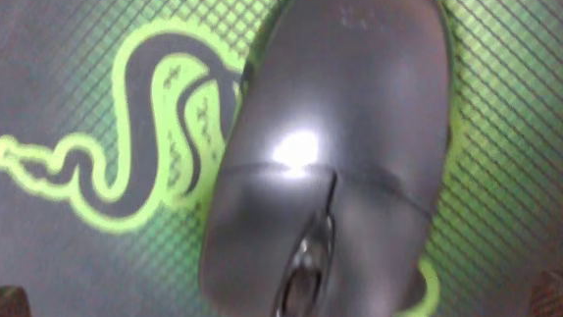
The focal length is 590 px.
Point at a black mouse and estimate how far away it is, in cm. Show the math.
Position in the image: (331, 176)
Edge pixels: (234, 125), (442, 178)
Size in pixels = √((442 - 234)² + (178 - 125)²) = 215 px
Real size ≈ 5.3 cm
Distance from the camera = focal length × real size / size in pixels = 590 × 5.3 / 215 = 14.5 cm
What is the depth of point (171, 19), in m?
0.17
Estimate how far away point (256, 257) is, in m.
0.15
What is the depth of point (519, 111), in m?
0.17
